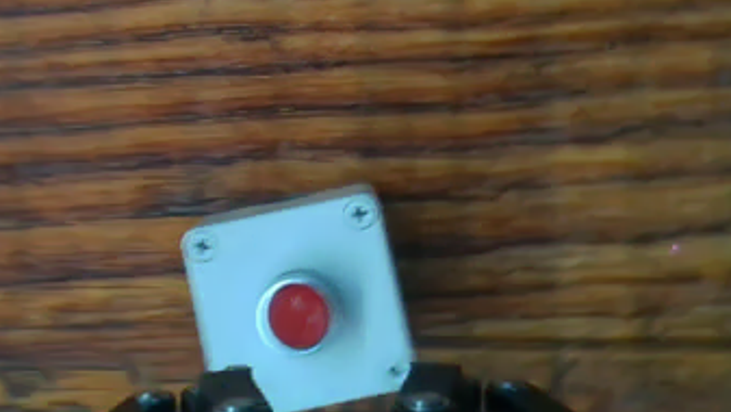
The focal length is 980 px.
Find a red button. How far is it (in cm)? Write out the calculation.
Position in the image: (296, 313)
Opposite edges: (270, 302), (326, 330)
Size in pixels = sqrt((326 - 270)^2 + (330 - 302)^2) = 63 px
True size: about 2.2 cm
Distance from the camera = focal length * true size / size in pixels = 980 * 2.2 / 63 = 34.2 cm
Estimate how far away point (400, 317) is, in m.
0.350
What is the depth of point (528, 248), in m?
0.428
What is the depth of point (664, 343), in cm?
42.7
